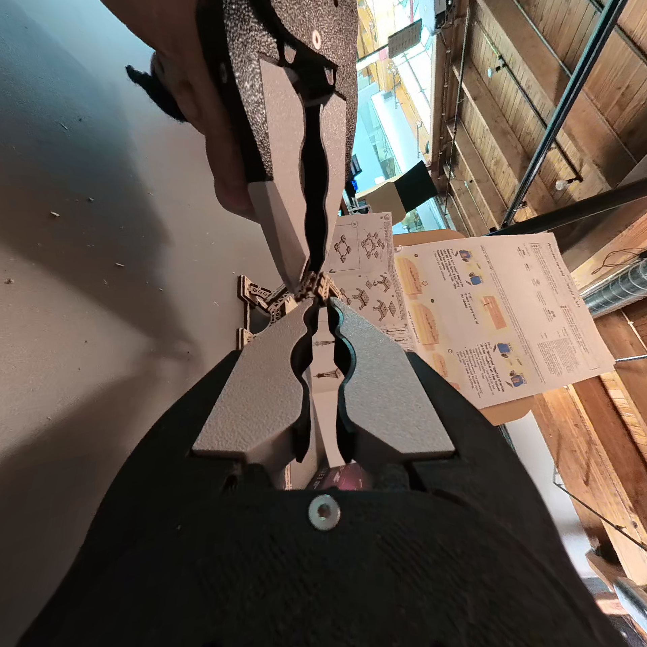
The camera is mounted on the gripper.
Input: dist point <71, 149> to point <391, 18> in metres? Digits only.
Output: 7.115
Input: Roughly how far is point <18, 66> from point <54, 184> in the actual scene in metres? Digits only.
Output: 0.059
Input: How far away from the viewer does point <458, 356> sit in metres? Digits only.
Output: 0.424
